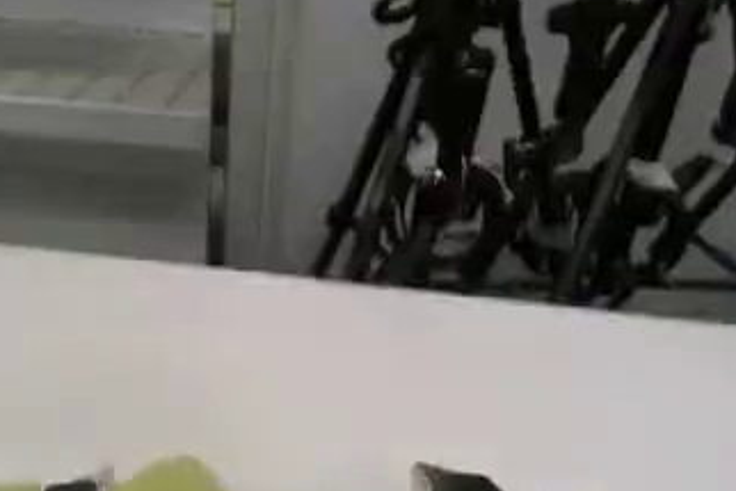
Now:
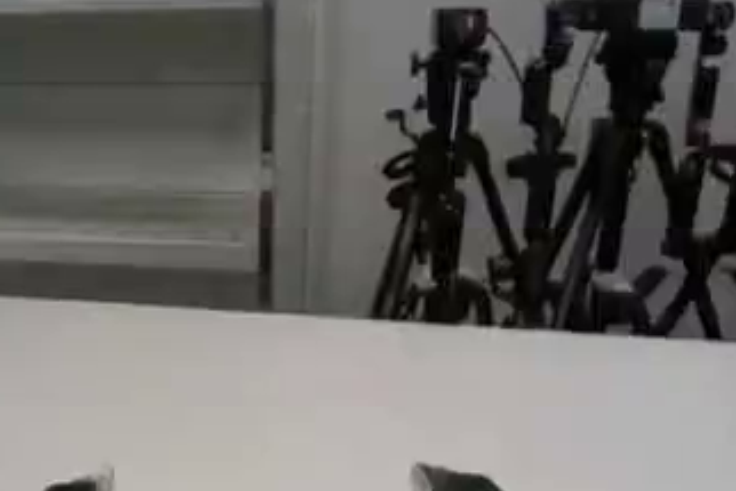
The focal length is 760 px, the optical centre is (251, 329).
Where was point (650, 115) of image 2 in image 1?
out of view
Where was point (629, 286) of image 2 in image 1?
[670, 181]
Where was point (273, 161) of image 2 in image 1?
out of view
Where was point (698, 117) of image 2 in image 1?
out of view
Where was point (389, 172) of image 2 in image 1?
[381, 15]
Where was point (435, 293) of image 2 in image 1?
[438, 186]
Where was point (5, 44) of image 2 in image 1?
out of view
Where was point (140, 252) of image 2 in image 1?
[47, 117]
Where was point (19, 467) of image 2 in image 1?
out of view
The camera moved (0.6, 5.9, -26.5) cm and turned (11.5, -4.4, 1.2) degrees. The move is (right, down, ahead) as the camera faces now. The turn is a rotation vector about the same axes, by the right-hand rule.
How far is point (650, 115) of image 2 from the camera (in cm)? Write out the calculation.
Same point in image 1: out of view, so can't triangulate
Depth by eye ≈ 112.9 cm
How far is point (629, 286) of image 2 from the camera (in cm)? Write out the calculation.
Same point in image 1: (670, 181)
Lens distortion: small
With the camera's turn undone = (670, 181) rotated by (-11.5, 4.4, -1.2) degrees = (738, 323)
Disparity in x = 738 − 629 = 109 px
Pixels from centre = 738 − 251 = 487 px
Depth = (focal length × move right − pixels from centre × move ahead) ÷ disparity = (760 × 0.6 − 487 × (-26.5)) ÷ 109 = (456 − (-12905.5)) ÷ 109 = 13361.5 ÷ 109 = 122.6 cm
